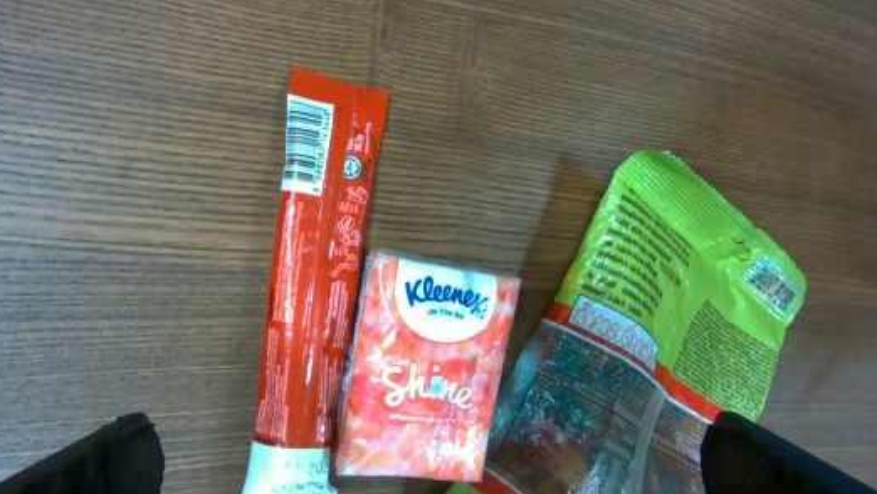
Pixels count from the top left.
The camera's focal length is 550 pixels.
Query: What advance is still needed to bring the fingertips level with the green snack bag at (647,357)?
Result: Looks like 10.7 cm.
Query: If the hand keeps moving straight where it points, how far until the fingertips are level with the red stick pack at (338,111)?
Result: Looks like 11.9 cm.
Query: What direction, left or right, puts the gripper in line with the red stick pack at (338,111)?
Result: Left.
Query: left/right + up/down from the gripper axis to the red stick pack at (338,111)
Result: The sideways and vertical offset from the gripper's axis to the red stick pack at (338,111) is 3.3 cm to the left and 3.2 cm up.
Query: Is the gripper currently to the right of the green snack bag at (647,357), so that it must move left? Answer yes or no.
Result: No
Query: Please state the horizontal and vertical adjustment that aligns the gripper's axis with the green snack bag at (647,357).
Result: Go 8.6 cm to the right and 6.3 cm down.
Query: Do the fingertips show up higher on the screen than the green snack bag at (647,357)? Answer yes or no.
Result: No.
